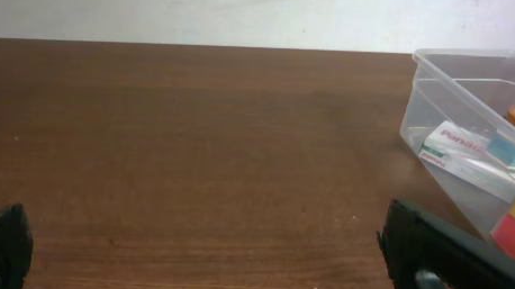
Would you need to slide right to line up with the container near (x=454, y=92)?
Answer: yes
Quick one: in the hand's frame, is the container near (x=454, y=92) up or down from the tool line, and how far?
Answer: 7.5 cm down
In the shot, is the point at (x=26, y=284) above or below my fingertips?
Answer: below
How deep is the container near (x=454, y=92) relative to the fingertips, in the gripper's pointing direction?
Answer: 22.8 cm
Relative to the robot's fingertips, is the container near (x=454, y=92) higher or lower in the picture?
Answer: higher
